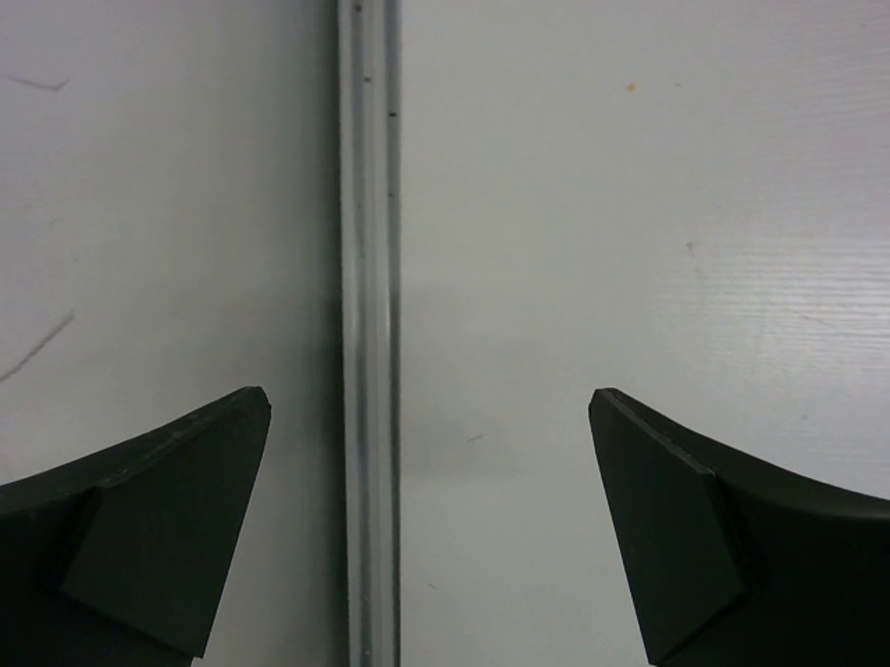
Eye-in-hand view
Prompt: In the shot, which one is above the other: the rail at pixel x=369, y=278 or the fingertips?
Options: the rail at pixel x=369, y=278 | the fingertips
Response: the rail at pixel x=369, y=278

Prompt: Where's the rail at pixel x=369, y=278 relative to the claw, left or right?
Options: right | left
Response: left

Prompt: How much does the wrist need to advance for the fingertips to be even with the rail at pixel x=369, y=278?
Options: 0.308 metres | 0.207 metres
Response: 0.207 metres

